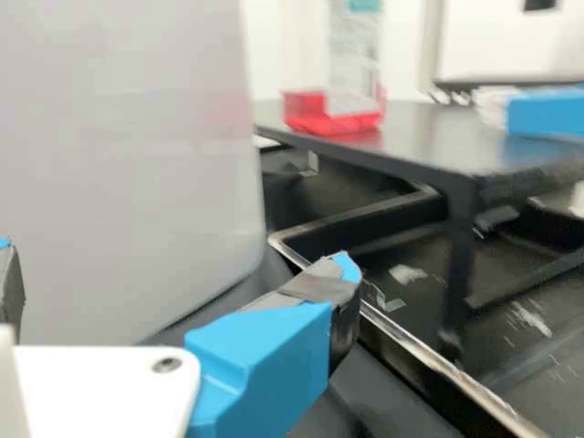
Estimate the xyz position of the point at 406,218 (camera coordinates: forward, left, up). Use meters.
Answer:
(0.498, -0.142, 0.002)

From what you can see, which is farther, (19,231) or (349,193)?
(349,193)

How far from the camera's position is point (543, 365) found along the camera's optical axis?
0.293 meters

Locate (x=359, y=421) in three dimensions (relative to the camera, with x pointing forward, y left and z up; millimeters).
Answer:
(254, -43, -124)

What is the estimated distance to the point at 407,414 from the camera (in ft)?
0.843

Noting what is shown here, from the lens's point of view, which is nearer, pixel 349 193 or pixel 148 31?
pixel 148 31

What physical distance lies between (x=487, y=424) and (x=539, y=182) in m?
0.132

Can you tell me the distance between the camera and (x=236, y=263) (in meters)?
0.408

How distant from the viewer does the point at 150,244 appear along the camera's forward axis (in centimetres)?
32.5

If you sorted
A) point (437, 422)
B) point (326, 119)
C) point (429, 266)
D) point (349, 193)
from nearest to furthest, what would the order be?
point (437, 422), point (326, 119), point (429, 266), point (349, 193)

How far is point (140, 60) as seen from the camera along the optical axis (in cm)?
28.8

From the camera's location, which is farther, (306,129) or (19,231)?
(306,129)

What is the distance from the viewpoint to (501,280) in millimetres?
402

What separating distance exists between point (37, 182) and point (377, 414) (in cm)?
25.7

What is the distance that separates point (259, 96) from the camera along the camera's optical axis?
941mm

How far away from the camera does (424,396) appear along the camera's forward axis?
26.3cm

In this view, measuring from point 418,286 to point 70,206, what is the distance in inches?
12.12

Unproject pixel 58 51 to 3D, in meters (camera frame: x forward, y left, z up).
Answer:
(0.251, 0.140, 0.102)

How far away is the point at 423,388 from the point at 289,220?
35.2 centimetres

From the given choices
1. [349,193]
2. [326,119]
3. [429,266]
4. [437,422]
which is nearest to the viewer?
[437,422]

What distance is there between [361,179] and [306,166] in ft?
0.541

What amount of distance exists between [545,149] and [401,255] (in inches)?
9.08

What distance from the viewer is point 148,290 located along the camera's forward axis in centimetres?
33.3
